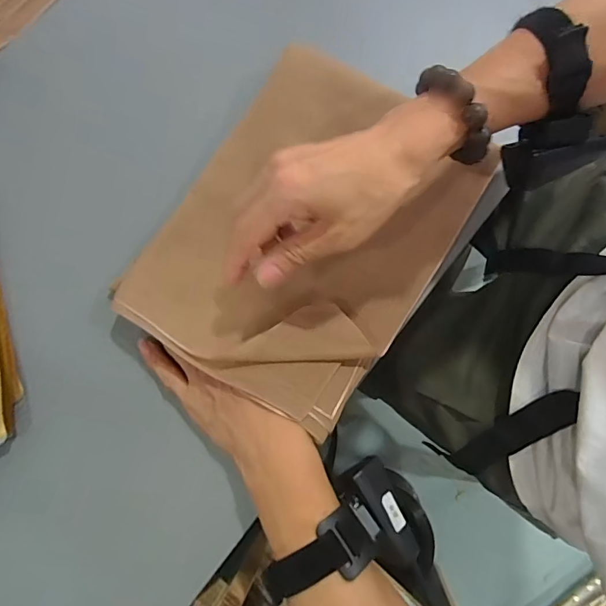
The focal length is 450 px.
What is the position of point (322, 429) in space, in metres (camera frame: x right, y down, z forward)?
(0.016, 0.089, 0.335)

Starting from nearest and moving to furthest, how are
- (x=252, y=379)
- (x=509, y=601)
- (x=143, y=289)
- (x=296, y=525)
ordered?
(x=296, y=525)
(x=252, y=379)
(x=143, y=289)
(x=509, y=601)

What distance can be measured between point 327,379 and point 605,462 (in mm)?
226

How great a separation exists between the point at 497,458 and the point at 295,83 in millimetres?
419

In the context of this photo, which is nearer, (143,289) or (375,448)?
(143,289)

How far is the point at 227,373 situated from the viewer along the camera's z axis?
0.34 metres

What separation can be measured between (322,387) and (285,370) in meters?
0.03

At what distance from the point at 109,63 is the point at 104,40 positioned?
2.4 centimetres

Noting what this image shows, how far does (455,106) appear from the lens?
0.26 m

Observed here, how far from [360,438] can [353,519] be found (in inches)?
28.70

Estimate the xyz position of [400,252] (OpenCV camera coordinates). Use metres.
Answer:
(0.084, -0.044, 0.379)

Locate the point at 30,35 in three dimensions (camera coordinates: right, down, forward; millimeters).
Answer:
(-287, -287, 476)

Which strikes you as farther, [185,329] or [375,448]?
[375,448]

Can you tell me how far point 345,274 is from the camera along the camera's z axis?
380mm

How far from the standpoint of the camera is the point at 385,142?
10.54 inches

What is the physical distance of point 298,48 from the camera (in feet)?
1.26

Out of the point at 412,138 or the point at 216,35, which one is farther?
the point at 216,35

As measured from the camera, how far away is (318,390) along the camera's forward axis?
1.134 ft

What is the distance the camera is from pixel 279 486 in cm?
31.5

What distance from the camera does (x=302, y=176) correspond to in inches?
10.40

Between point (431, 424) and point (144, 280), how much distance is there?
1.129 ft

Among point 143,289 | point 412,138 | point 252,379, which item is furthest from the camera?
point 143,289

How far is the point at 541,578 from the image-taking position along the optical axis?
0.95 metres
